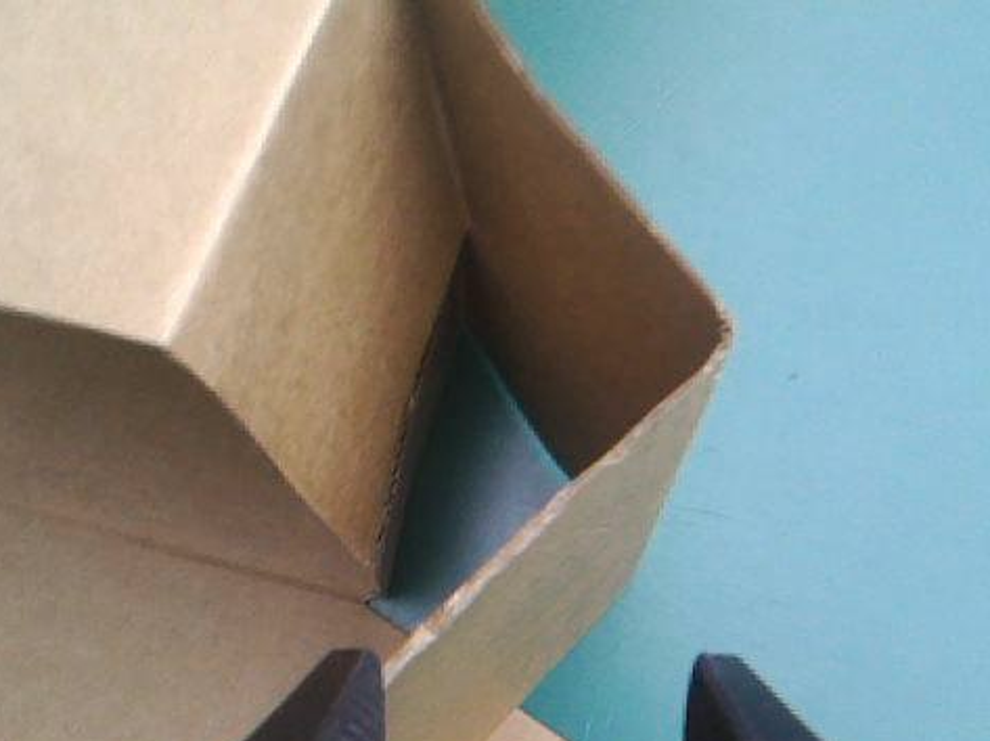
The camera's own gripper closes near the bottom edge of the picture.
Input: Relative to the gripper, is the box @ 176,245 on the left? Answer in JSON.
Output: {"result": true}
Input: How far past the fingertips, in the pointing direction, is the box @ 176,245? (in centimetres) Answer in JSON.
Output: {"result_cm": 5.2}
